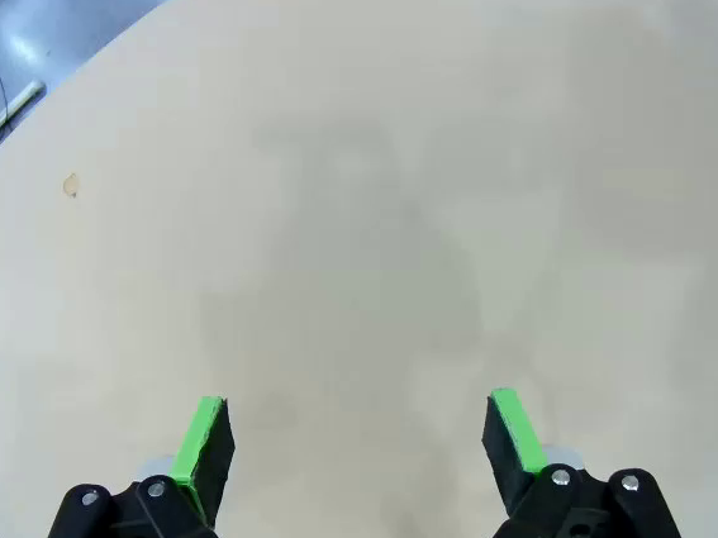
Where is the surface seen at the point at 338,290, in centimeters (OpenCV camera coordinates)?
(-1.1, 1.2, 25.7)

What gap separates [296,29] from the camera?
28.6 cm

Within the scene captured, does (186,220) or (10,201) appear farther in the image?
(10,201)

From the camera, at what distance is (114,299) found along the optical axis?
0.272 m

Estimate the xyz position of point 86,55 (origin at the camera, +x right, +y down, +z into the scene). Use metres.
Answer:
(-1.025, -0.813, 1.389)

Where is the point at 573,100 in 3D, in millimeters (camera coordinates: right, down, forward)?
(136, -108, 258)

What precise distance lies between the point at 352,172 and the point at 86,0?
6.416ft

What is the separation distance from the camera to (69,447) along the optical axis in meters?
0.262

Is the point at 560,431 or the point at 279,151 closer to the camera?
the point at 560,431

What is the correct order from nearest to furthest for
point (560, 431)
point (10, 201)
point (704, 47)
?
point (560, 431), point (704, 47), point (10, 201)

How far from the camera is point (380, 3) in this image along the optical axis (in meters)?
0.283

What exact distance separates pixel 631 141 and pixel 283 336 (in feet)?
0.815

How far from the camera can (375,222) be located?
0.855 ft

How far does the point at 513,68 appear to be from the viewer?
0.870ft

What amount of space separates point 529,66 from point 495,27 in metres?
0.037

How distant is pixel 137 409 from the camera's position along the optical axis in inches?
10.23

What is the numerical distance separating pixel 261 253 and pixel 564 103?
210 millimetres

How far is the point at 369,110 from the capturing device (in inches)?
10.66

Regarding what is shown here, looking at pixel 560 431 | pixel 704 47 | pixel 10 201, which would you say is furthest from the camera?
pixel 10 201

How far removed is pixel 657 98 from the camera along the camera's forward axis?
0.828 feet

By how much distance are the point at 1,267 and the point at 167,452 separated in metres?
0.205

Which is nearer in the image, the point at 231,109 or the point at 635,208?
the point at 635,208

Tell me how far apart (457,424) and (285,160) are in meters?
0.184
